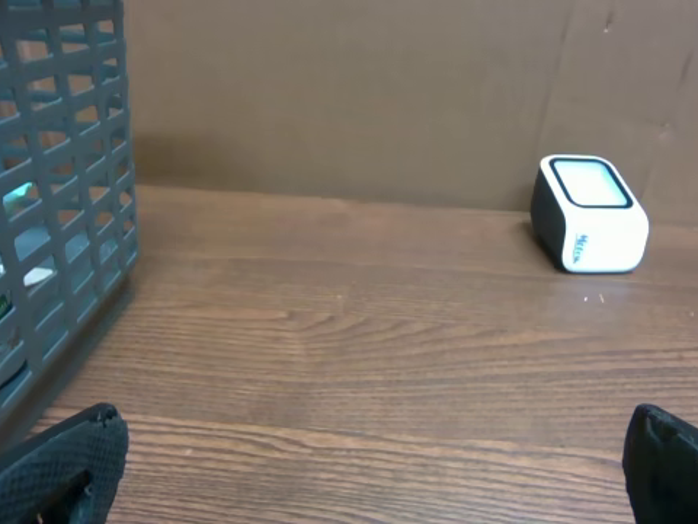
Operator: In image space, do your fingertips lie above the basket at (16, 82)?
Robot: No.
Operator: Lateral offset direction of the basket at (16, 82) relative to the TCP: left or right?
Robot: I'm going with left.
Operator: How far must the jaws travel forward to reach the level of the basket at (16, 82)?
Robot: About 17.1 cm along the axis.
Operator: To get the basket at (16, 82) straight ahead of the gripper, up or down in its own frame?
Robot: You'd move up.
